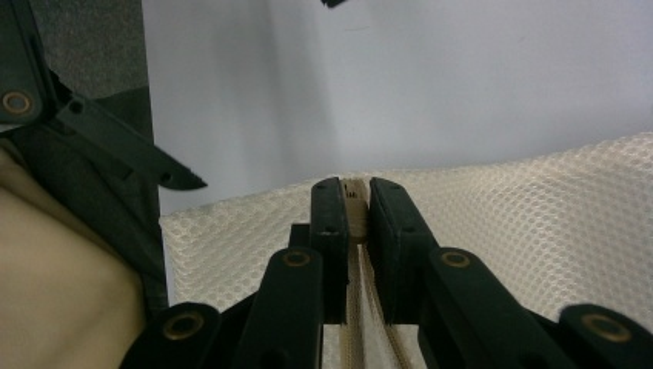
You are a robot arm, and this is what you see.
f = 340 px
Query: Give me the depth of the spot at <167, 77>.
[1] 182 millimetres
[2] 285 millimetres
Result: [1]
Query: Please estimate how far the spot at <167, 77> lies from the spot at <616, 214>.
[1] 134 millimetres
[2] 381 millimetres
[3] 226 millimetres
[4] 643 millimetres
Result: [3]
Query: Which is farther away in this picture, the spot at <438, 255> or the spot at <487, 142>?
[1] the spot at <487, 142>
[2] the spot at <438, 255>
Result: [1]
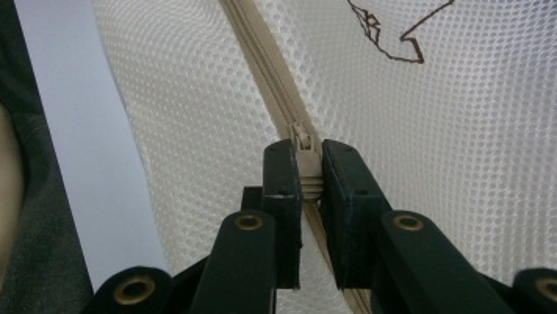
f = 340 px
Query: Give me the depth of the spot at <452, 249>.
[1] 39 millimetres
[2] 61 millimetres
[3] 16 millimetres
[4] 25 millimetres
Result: [2]
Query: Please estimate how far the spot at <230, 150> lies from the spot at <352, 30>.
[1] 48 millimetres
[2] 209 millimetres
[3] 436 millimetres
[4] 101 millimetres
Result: [4]
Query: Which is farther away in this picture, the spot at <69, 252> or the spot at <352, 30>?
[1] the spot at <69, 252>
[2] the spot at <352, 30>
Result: [1]
